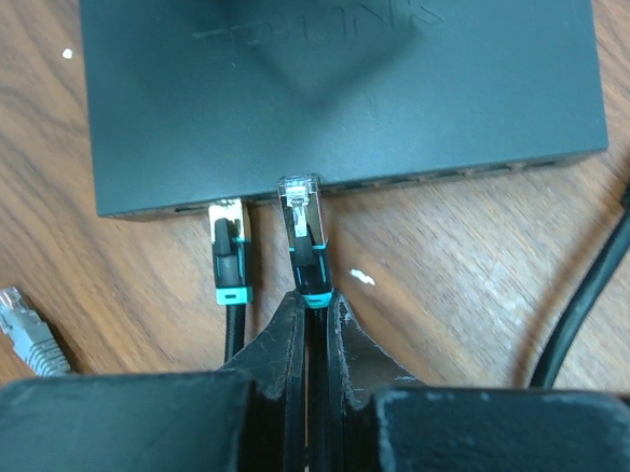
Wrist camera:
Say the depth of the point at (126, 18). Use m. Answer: 0.144 m
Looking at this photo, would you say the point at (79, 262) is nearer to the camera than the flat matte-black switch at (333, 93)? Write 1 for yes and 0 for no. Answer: 0
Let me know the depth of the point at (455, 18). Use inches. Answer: 4.9 in
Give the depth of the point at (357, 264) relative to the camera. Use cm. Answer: 15.1 cm
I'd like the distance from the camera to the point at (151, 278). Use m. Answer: 0.166 m
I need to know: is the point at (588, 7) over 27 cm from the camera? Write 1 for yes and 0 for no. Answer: 0
